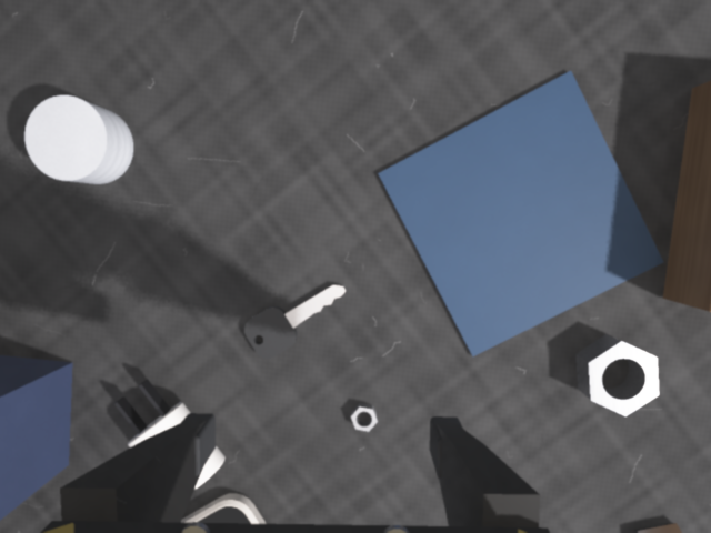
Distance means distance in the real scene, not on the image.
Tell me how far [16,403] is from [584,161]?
0.761 feet

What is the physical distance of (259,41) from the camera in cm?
20.7

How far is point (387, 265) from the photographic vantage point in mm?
213

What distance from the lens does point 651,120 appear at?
204 millimetres

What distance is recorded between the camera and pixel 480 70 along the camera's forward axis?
0.671ft

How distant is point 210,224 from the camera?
215 millimetres

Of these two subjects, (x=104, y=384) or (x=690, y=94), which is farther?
(x=104, y=384)

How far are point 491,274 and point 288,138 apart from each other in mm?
99

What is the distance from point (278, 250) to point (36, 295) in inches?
4.16

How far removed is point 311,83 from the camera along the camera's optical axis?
208 millimetres

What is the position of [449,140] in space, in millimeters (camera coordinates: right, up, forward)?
(37, 50, 205)

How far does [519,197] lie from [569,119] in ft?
0.116

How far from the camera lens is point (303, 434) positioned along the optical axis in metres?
0.222

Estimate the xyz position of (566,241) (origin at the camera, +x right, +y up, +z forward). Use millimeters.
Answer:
(84, 10, 207)

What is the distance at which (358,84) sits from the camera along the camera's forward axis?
207 mm

